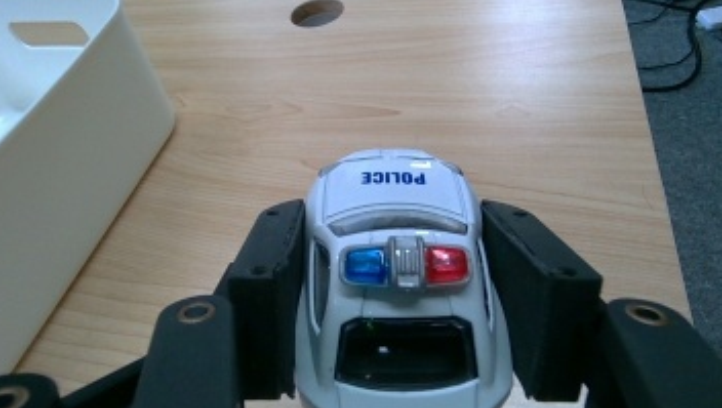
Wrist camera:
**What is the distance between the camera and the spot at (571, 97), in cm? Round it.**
29 centimetres.

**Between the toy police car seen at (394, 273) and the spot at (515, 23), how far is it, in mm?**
335 millimetres.

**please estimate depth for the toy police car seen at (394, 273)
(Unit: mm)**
77 millimetres.

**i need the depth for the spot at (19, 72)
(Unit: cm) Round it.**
35 centimetres.

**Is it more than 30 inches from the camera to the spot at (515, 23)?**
No.

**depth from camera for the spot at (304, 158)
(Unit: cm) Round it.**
29 centimetres.

